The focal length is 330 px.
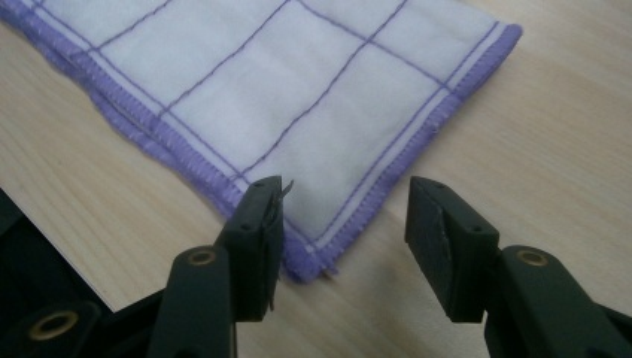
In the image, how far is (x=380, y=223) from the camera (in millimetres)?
120

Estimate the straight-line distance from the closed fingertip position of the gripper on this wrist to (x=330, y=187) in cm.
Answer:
1.4

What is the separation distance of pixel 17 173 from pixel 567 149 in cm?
22.4

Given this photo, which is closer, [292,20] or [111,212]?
[111,212]

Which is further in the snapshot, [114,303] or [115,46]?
[115,46]

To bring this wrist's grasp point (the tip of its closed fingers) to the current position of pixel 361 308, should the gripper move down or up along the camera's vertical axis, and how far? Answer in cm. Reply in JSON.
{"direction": "down", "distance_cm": 3.7}

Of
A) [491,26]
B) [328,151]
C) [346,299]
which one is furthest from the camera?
[491,26]

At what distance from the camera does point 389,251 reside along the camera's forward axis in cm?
11.6

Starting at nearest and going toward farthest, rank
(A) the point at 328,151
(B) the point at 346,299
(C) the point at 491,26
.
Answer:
(B) the point at 346,299 → (A) the point at 328,151 → (C) the point at 491,26

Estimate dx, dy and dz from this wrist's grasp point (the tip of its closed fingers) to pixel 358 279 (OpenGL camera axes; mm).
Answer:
(6, -29, 0)

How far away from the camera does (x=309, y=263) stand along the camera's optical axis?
0.11 metres

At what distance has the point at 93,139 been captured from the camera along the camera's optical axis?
0.14 metres

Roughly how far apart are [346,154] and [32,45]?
0.17 metres

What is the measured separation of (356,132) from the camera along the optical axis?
0.441 ft

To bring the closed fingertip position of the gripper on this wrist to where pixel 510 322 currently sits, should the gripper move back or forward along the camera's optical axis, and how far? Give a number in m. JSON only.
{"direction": "back", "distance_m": 0.051}

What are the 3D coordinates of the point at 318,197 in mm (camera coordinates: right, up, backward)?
(1, -7, -124)

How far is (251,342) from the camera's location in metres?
0.11

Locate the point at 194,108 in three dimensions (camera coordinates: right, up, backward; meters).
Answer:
(-0.053, 0.031, -0.142)

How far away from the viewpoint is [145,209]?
0.410 ft

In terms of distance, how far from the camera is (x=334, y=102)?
0.460 ft

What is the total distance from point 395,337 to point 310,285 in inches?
1.27

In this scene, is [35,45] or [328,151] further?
[35,45]

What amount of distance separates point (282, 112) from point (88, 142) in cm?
8.4

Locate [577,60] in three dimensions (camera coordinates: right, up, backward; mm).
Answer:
(118, 53, -144)

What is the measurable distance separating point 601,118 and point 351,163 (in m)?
0.11

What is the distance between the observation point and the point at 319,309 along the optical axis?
11.0 centimetres

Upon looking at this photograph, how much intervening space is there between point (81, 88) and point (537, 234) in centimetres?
20.1
